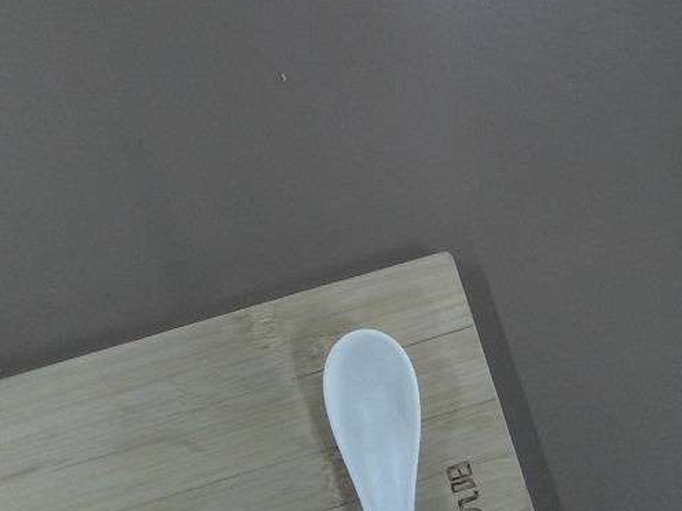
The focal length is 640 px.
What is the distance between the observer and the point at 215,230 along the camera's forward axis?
0.288m

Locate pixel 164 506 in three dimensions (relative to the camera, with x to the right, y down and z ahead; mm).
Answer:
(-70, 99, 257)

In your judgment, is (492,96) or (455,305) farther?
(492,96)

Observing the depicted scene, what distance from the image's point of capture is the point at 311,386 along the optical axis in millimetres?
261

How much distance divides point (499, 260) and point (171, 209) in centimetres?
14.9

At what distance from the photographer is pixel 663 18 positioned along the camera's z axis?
0.297 m

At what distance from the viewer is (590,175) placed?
0.941 feet

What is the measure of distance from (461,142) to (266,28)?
4.18 inches

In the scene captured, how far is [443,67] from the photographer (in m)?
0.296

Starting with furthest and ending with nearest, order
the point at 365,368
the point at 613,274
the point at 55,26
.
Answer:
the point at 55,26
the point at 613,274
the point at 365,368

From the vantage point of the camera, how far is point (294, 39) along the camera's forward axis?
0.300 metres

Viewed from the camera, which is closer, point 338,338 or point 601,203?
point 338,338

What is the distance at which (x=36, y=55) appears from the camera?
30.2 centimetres

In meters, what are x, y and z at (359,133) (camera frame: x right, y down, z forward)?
(0.009, -0.056, 0.293)

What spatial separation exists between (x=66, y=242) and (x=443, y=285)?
16.7 centimetres

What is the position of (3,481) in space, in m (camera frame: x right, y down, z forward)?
(-0.134, 0.090, 0.259)

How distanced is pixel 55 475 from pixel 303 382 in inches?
4.12

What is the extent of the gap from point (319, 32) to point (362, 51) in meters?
0.022

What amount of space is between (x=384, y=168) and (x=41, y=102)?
0.161 m

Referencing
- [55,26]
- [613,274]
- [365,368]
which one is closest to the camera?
[365,368]

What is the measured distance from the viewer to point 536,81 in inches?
11.57

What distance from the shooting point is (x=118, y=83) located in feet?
0.982
